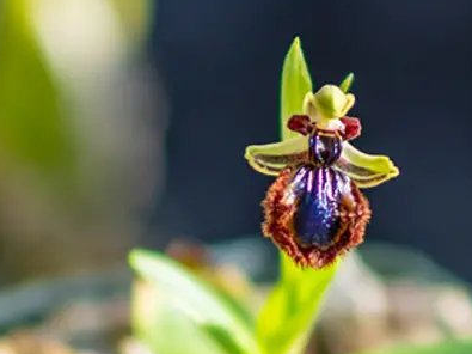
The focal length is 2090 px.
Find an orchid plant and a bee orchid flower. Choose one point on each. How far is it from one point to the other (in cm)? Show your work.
Orchid plant: pixel (273, 341), depth ~ 22.6 cm
Bee orchid flower: pixel (319, 182), depth ~ 20.8 cm
Offset in the image plane ~ 1.7 cm
Depth offset = 22.6 - 20.8 = 1.8 cm
Straight-line distance = sqrt(offset in the image plane**2 + depth offset**2) = sqrt(1.7**2 + 1.8**2) = 2.5 cm
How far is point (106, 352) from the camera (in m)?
0.26
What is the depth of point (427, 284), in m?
0.28
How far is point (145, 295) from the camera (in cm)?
24.8
